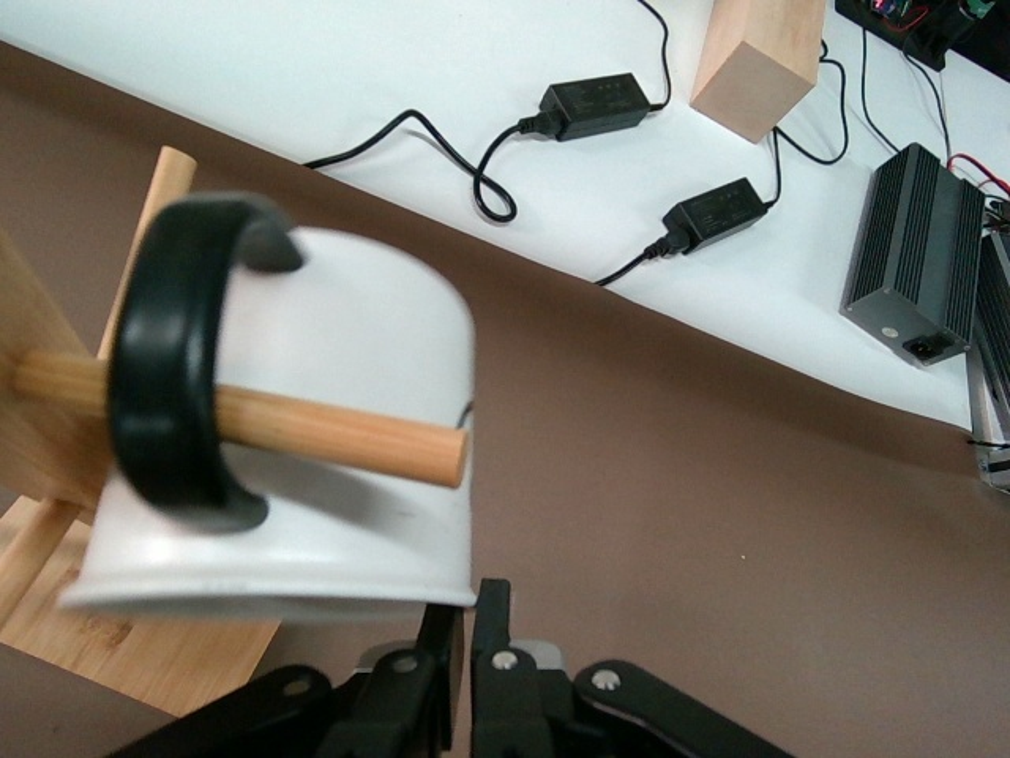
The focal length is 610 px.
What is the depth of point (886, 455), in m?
0.60
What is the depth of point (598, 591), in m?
0.45
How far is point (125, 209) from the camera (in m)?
0.42
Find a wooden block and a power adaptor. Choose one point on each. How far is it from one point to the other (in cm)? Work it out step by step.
Wooden block: pixel (763, 43), depth ≈ 63.7 cm
Power adaptor: pixel (728, 209), depth ≈ 62.5 cm
Difference in the image plane ≈ 18.4 cm
Depth difference = 63.7 - 62.5 = 1.2 cm
Distance = √(difference in the image plane² + depth difference²) = √(18.4² + 1.2²) = 18.4 cm
